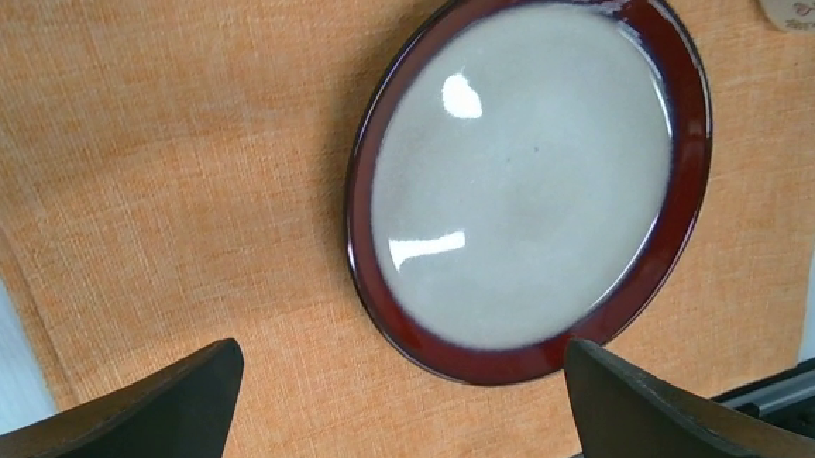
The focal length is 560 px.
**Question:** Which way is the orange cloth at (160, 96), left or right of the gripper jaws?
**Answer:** left

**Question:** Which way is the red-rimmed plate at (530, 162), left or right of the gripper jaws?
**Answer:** right

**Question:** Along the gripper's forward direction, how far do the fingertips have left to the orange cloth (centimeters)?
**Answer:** 10.2 cm

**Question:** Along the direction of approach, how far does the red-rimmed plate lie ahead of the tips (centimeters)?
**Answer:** 13.4 cm

